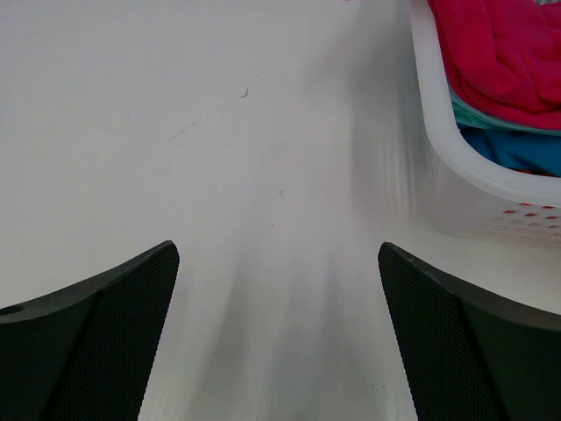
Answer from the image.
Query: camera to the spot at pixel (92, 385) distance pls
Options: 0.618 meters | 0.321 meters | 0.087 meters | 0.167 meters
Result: 0.087 meters
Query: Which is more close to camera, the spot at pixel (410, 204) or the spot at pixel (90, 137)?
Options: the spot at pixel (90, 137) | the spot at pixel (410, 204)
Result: the spot at pixel (410, 204)
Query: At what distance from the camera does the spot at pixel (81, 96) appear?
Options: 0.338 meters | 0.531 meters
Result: 0.338 meters
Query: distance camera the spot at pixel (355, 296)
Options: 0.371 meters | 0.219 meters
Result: 0.219 meters
